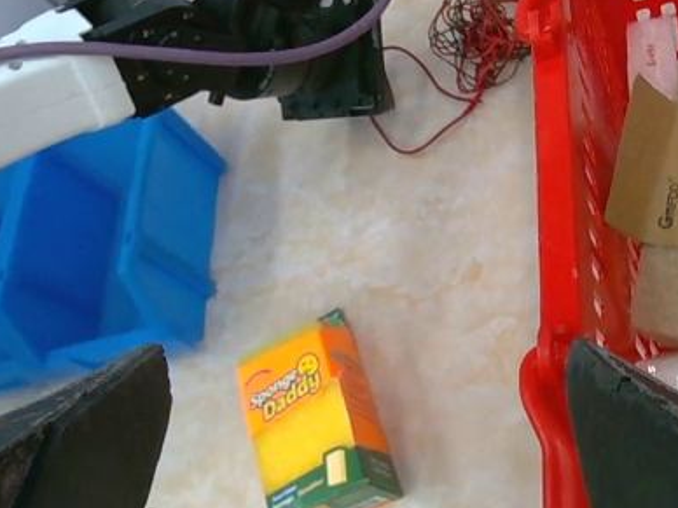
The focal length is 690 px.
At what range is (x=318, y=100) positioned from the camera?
558mm

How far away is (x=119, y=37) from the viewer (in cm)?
38.6

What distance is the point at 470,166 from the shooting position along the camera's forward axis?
568 millimetres

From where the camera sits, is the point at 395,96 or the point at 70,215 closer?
the point at 395,96

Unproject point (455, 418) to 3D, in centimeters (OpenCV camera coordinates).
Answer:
(8.3, 11.6, 48.0)

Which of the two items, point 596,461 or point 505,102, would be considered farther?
point 505,102

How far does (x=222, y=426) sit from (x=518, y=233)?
0.936 feet

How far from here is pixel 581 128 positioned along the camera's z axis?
285 mm

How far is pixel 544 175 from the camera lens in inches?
10.39

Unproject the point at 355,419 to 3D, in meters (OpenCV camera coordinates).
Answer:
(0.011, 0.110, 0.451)

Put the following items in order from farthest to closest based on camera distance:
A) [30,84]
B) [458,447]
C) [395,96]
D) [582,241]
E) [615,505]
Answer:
[395,96]
[458,447]
[30,84]
[582,241]
[615,505]

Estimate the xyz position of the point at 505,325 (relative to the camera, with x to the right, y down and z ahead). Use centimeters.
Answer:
(12.2, 5.2, 49.2)

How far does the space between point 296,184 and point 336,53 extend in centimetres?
15.7

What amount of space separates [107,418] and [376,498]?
1.215 feet

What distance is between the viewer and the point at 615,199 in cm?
31.2

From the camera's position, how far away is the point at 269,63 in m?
0.436

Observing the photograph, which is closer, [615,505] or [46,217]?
[615,505]

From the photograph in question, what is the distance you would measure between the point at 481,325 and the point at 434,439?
0.089 m

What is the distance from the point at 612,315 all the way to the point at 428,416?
9.08 inches

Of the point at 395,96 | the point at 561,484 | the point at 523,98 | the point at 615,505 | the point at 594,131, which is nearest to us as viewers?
the point at 615,505

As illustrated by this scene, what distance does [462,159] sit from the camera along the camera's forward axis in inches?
22.62

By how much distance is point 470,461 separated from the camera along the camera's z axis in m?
0.461

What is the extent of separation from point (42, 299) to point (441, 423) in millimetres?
377
